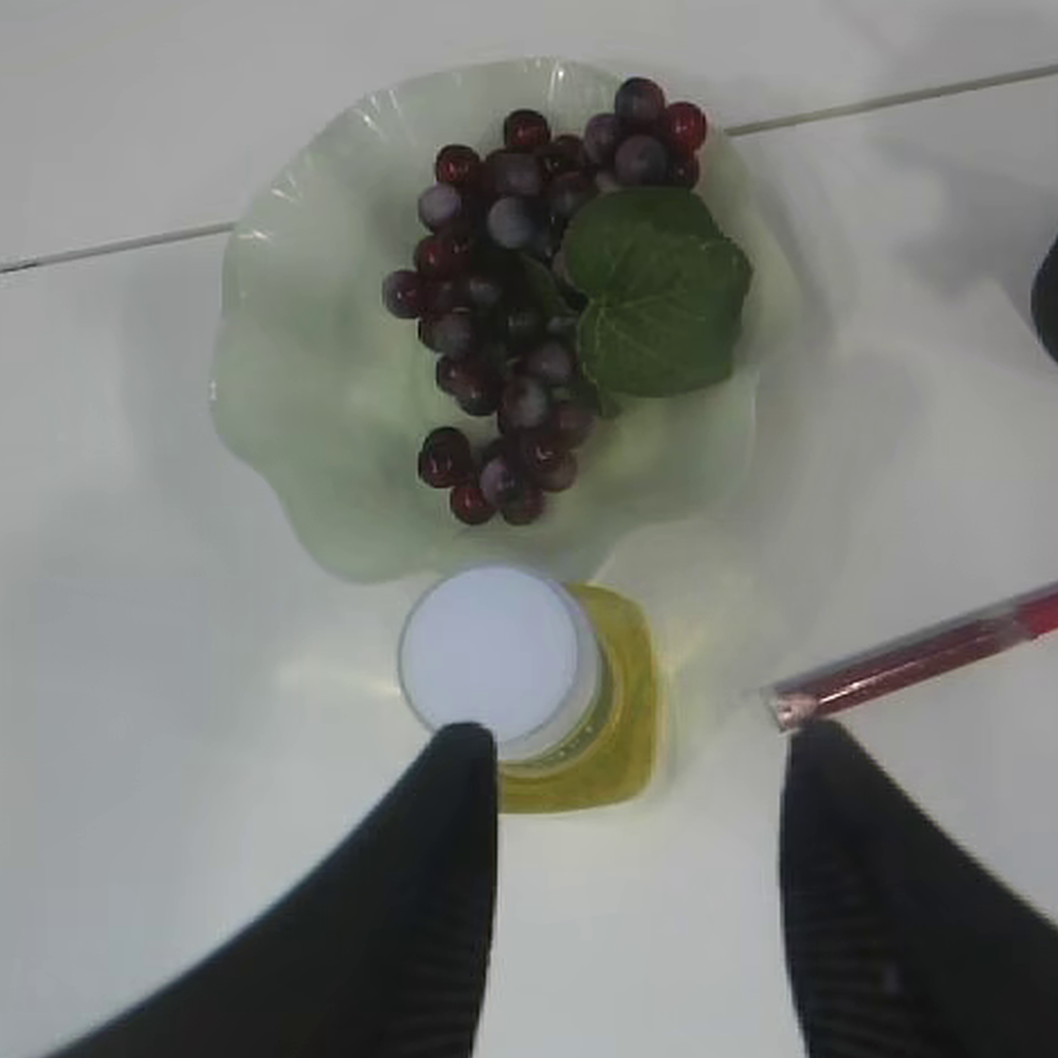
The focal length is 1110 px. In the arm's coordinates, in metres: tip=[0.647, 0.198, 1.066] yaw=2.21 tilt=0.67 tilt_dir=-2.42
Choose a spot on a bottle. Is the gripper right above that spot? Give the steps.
Bottle: at (505, 656)
Going straight down, the gripper lands at: (679, 831)
Error right in the image ≈ -0.032 m
Error up in the image ≈ 0.032 m
Image right, in the arm's axes = (cos(yaw), sin(yaw)) = (cos(2.21), sin(2.21)) = (-0.597, 0.803)
Image up, in the arm's axes = (-sin(yaw), cos(yaw)) = (-0.803, -0.597)
Move = error right × image right + error up × image up = -0.032 × (-0.597, 0.803) + 0.032 × (-0.803, -0.597) = (-0.007, -0.045) m
Goal = tip + move = (0.647, 0.198) + (-0.007, -0.045) = (0.640, 0.153) m
Distance to move = √((-0.007)² + (-0.045)²) = 0.046 m
Lined up (within 0.02 m)? 0.046 ≥ 0.02, so no
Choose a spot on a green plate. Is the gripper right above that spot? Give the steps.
Green plate: at (301, 432)
Going straight down, the gripper lands at: (679, 831)
Error right in the image ≈ -0.143 m
Error up in the image ≈ 0.146 m
Image right, in the arm's axes = (cos(yaw), sin(yaw)) = (cos(2.21), sin(2.21)) = (-0.597, 0.803)
Image up, in the arm's axes = (-sin(yaw), cos(yaw)) = (-0.803, -0.597)
Move = error right × image right + error up × image up = -0.143 × (-0.597, 0.803) + 0.146 × (-0.803, -0.597) = (-0.032, -0.202) m
Goal = tip + move = (0.647, 0.198) + (-0.032, -0.202) = (0.615, -0.004) m
Distance to move = √((-0.032)² + (-0.202)²) = 0.205 m
Lined up (within 0.02 m)? 0.205 ≥ 0.02, so no
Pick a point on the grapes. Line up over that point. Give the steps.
Grapes: at (514, 340)
Going straight down, the gripper lands at: (679, 831)
Error right in the image ≈ -0.061 m
Error up in the image ≈ 0.180 m
Image right, in the arm's axes = (cos(yaw), sin(yaw)) = (cos(2.21), sin(2.21)) = (-0.597, 0.803)
Image up, in the arm's axes = (-sin(yaw), cos(yaw)) = (-0.803, -0.597)
Move = error right × image right + error up × image up = -0.061 × (-0.597, 0.803) + 0.180 × (-0.803, -0.597) = (-0.108, -0.156) m
Goal = tip + move = (0.647, 0.198) + (-0.108, -0.156) = (0.539, 0.042) m
Distance to move = √((-0.108)² + (-0.156)²) = 0.190 m
Lined up to begin with (within 0.02 m)? 0.190 ≥ 0.02, so no
